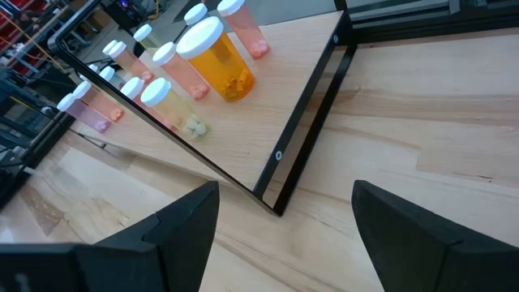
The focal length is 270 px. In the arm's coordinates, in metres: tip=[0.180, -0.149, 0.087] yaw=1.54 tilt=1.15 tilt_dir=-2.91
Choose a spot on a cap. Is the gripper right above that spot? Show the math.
Cap: at (200, 36)
Spot straight below the gripper: (352, 261)
Error right in the picture ≈ -0.045 m
Error up in the picture ≈ 0.129 m
Picture right, in the arm's axes = (cos(yaw), sin(yaw)) = (cos(1.54), sin(1.54)) = (0.031, 1.000)
Picture up, in the arm's axes = (-sin(yaw), cos(yaw)) = (-1.000, 0.031)
Move = error right * picture right + error up * picture up = -0.045 * (0.031, 1.000) + 0.129 * (-1.000, 0.031) = (-0.130, -0.041) m
New position = tip + move = (0.180, -0.149) + (-0.130, -0.041) = (0.050, -0.190) m
Distance to move = sqrt((-0.130)^2 + (-0.041)^2) = 0.136 m
Lined up (within 0.02 m)? 0.136 >= 0.02, so no
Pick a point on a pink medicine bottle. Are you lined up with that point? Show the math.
Pink medicine bottle: at (168, 60)
Spot straight below the gripper: (352, 261)
Error right in the picture ≈ -0.093 m
Error up in the picture ≈ 0.150 m
Picture right, in the arm's axes = (cos(yaw), sin(yaw)) = (cos(1.54), sin(1.54)) = (0.031, 1.000)
Picture up, in the arm's axes = (-sin(yaw), cos(yaw)) = (-1.000, 0.031)
Move = error right * picture right + error up * picture up = -0.093 * (0.031, 1.000) + 0.150 * (-1.000, 0.031) = (-0.153, -0.088) m
New position = tip + move = (0.180, -0.149) + (-0.153, -0.088) = (0.027, -0.237) m
Distance to move = sqrt((-0.153)^2 + (-0.088)^2) = 0.177 m
Lined up (within 0.02 m)? 0.177 >= 0.02, so no
